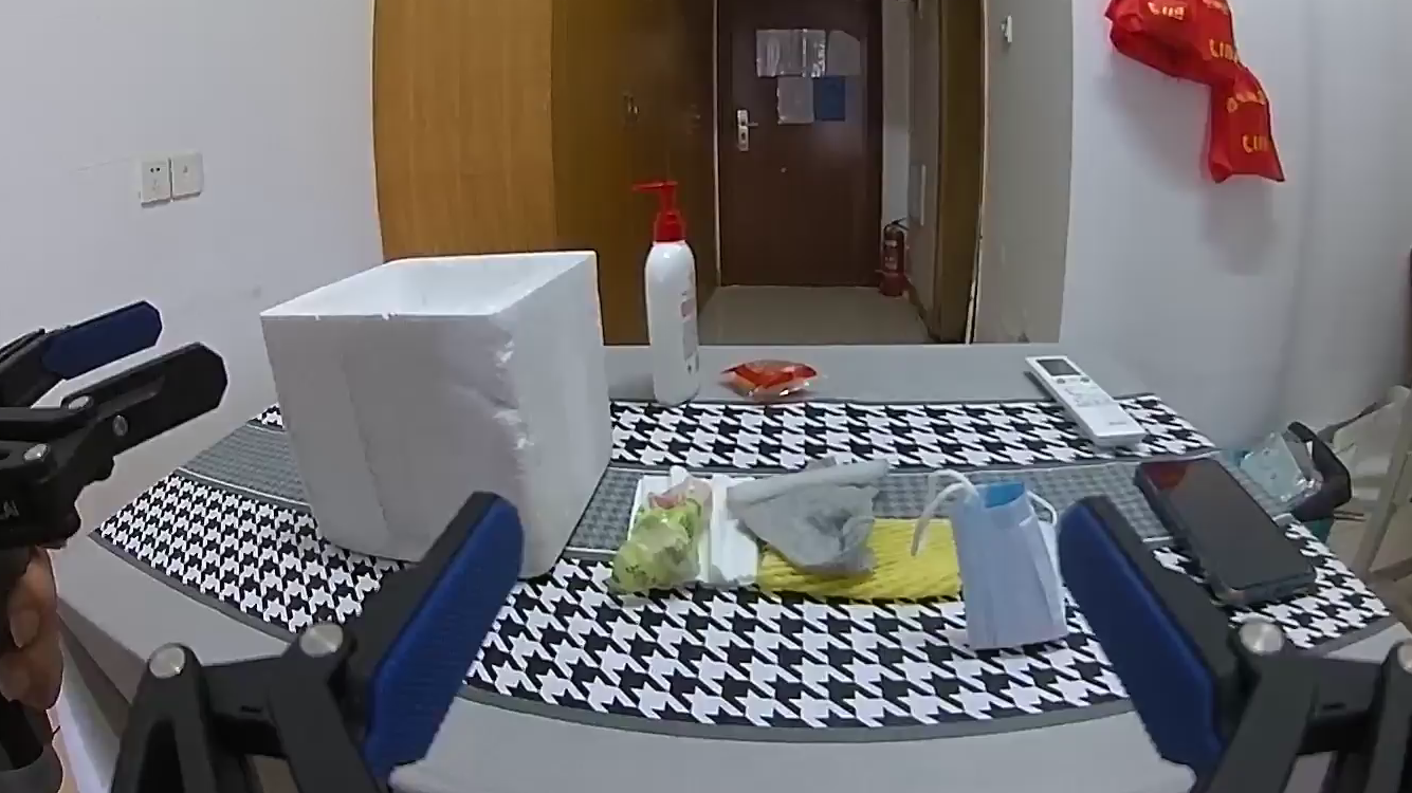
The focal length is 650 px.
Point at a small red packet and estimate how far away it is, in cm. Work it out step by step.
Position in the image: (770, 376)
Opposite edges: (725, 381), (813, 381)
Size in pixels = 813 - 725 = 88 px
Physical size ≈ 8.6 cm
Depth = focal length * physical size / size in pixels = 650 * 8.6 / 88 = 63.5 cm
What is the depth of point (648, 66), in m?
2.388
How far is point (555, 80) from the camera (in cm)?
152.4
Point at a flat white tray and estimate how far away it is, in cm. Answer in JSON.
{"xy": [720, 540], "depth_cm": 36.7}
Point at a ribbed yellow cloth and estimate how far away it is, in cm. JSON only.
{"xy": [895, 567], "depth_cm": 33.5}
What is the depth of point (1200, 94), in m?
1.301
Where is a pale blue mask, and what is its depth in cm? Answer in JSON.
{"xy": [1006, 577], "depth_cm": 26.9}
